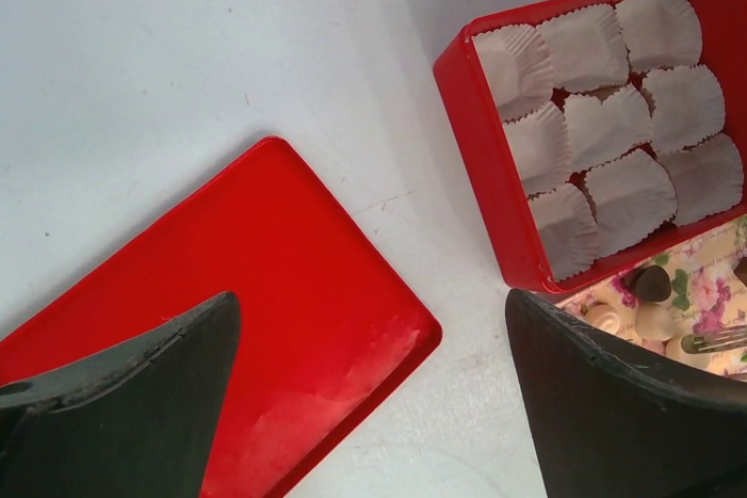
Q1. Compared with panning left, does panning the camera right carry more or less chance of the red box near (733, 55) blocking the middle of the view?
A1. More

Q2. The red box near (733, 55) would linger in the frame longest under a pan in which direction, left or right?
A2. Right

